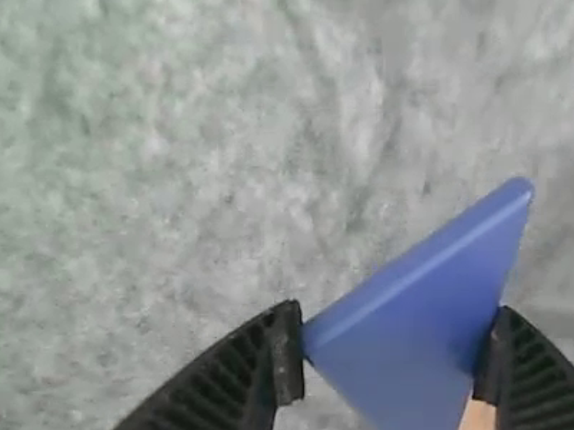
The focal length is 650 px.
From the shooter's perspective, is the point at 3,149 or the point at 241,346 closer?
the point at 241,346

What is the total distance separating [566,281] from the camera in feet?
0.571

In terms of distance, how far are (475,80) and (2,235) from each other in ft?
0.394

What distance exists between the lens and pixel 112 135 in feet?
0.512

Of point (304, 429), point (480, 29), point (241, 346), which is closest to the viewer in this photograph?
point (241, 346)

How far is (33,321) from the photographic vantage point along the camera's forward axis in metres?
0.176

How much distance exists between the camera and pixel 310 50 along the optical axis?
0.490 feet

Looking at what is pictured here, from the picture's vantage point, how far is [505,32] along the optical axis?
148 millimetres

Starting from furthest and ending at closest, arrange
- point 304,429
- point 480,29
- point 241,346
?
point 304,429
point 480,29
point 241,346

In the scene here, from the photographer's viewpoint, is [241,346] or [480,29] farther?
[480,29]

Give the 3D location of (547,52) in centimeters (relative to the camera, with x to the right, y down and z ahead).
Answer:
(6.1, -3.8, 15.0)

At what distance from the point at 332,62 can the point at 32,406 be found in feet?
0.404

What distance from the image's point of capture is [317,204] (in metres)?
0.164

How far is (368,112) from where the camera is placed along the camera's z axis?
15.5 cm

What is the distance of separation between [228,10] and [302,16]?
0.053 ft

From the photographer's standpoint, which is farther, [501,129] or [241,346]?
[501,129]

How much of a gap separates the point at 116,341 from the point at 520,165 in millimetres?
115

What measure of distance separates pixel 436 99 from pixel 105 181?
0.082 m

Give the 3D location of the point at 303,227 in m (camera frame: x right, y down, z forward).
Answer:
(0.004, 0.003, 0.166)

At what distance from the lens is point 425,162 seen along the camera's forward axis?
0.160m

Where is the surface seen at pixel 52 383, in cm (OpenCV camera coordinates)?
(-6.3, 4.5, 18.3)

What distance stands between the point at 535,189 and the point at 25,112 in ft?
0.407

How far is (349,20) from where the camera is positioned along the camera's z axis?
147mm
